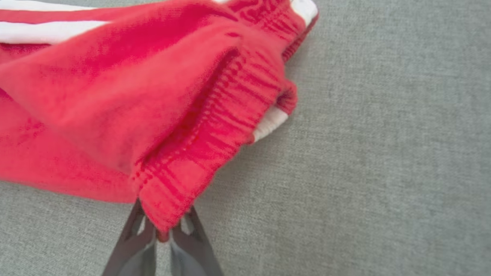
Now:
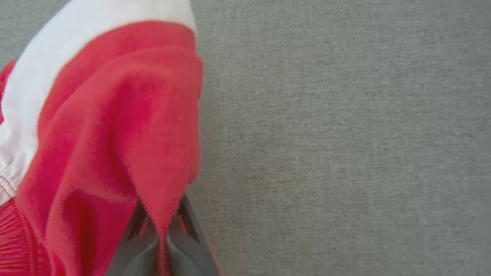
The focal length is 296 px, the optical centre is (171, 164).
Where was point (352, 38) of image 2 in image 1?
out of view
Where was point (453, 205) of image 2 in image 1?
out of view
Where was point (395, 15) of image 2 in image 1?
out of view
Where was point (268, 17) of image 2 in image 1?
out of view
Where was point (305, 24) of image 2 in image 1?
out of view
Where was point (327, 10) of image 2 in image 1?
out of view
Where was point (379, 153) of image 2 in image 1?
out of view
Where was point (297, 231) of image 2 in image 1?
out of view
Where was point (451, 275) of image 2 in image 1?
out of view
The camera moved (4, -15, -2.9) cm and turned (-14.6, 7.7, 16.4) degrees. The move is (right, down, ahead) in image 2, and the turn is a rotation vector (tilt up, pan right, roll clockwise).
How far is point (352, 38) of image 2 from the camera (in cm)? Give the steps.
Same point in image 1: out of view, so can't triangulate
Depth ≈ 15.9 cm
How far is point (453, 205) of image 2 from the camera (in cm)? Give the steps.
Same point in image 1: out of view, so can't triangulate
Depth ≈ 13.2 cm
